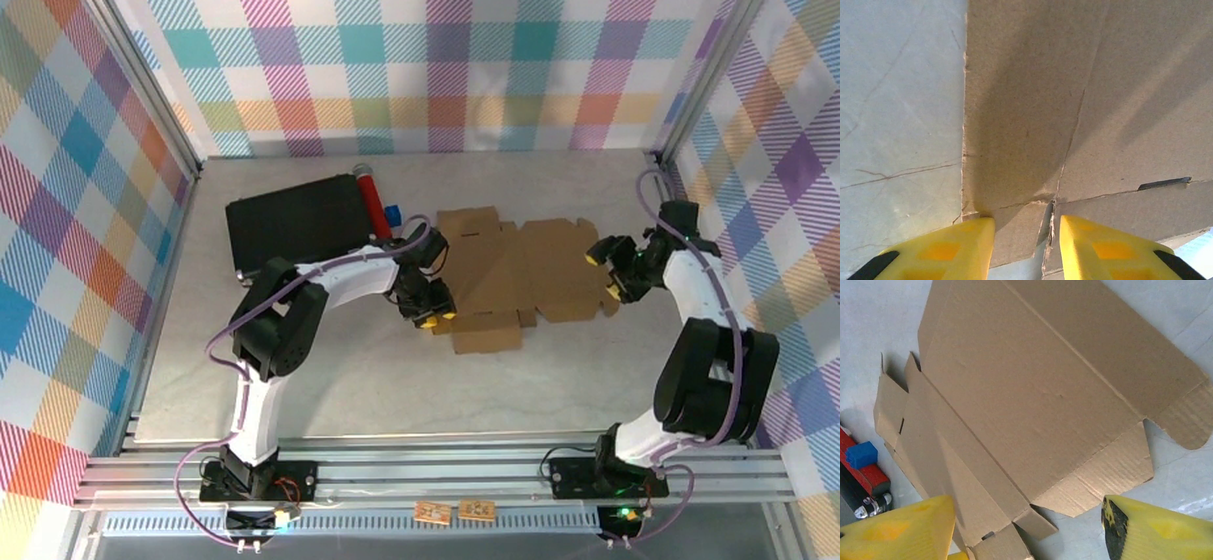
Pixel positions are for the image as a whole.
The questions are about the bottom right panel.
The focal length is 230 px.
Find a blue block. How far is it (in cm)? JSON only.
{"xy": [861, 454], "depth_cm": 42.2}
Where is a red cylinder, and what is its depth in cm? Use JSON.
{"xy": [861, 471], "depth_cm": 42.9}
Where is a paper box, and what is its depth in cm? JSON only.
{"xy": [1038, 397], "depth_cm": 19.8}
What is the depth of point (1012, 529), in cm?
27.4
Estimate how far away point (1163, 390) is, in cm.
14.4
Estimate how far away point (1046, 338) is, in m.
0.177
